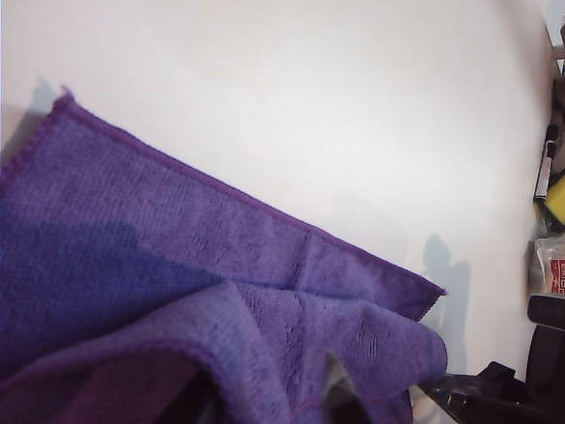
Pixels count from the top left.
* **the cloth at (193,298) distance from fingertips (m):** 0.08
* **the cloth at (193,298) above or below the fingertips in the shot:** above
